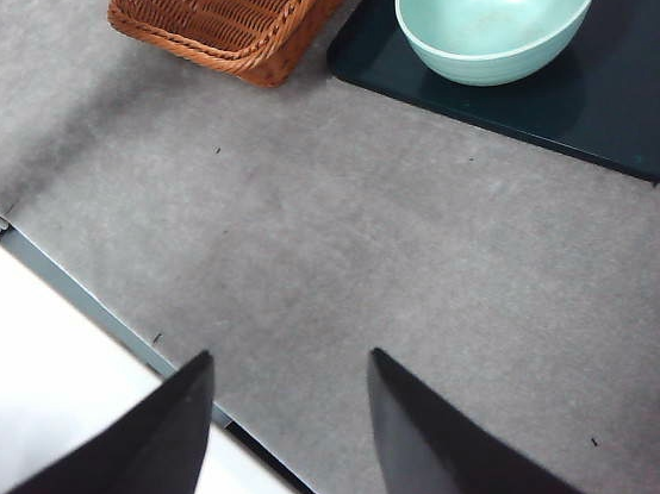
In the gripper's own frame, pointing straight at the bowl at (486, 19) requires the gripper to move up.
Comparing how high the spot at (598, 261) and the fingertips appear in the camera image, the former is higher.
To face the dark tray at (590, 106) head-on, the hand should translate 18.8 centimetres to the right and 2.7 centimetres up.
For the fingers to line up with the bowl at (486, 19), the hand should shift 14.2 centimetres to the right.
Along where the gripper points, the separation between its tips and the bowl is 31.3 centimetres.
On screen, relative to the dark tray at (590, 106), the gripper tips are lower.
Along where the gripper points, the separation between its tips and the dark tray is 24.0 centimetres.
